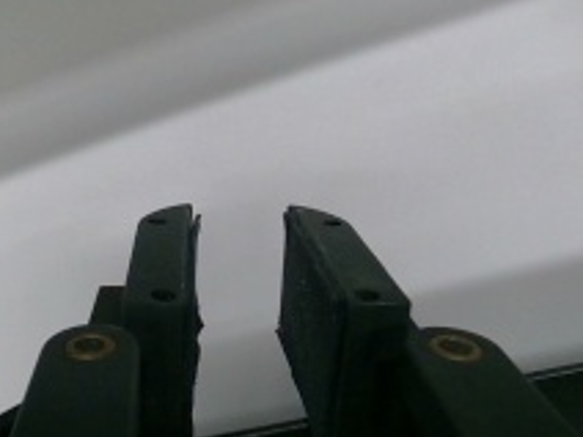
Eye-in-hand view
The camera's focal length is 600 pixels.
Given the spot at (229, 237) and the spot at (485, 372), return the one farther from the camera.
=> spot at (229, 237)
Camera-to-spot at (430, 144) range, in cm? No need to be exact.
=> 16
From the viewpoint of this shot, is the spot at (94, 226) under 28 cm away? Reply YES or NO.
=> YES
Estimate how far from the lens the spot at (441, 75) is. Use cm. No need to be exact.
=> 17
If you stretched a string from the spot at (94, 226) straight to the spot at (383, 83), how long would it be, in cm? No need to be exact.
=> 8
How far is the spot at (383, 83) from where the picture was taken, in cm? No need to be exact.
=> 17
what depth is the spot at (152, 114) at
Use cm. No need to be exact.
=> 16
